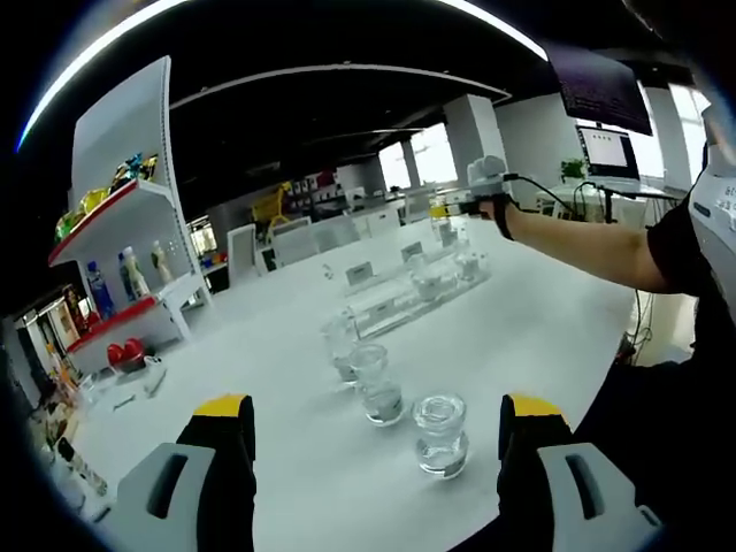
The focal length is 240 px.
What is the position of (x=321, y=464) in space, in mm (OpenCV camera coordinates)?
(-57, 192, 199)

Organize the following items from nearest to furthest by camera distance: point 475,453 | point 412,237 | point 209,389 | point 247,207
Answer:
point 475,453
point 209,389
point 412,237
point 247,207

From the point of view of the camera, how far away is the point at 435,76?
2715mm

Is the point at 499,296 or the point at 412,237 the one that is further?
the point at 412,237

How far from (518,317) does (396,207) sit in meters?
2.665

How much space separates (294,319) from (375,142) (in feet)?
19.418

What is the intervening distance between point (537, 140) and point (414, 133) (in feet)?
9.377

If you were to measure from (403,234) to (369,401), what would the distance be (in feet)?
3.461

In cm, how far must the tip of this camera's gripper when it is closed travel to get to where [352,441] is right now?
16.1

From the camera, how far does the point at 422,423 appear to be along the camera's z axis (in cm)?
13.9

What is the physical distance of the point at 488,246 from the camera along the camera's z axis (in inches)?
28.34

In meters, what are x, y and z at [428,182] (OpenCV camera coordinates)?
(1.230, -2.299, 5.240)

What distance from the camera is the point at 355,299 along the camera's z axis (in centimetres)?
43.4

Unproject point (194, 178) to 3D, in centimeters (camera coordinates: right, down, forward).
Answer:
(-376.7, -214.0, 371.5)

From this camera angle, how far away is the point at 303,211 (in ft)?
17.225

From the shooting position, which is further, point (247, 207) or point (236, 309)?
point (247, 207)

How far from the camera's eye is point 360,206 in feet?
16.173

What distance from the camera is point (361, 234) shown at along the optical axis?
2658 mm

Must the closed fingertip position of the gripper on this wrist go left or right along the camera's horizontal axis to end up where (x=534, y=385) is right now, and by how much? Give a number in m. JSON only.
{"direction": "right", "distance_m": 0.188}

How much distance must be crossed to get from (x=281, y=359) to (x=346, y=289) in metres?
0.179

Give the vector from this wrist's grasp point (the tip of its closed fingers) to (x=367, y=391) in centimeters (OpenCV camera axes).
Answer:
(-0.5, 5.9, 10.2)

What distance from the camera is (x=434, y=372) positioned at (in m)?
0.300

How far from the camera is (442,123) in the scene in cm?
439.8

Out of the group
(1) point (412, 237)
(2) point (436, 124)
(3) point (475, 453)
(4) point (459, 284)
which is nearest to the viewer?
(3) point (475, 453)

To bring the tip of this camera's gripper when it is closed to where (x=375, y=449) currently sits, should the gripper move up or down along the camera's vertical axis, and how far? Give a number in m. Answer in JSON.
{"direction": "down", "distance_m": 0.123}

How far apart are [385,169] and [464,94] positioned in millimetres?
2565

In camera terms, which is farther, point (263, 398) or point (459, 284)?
point (459, 284)
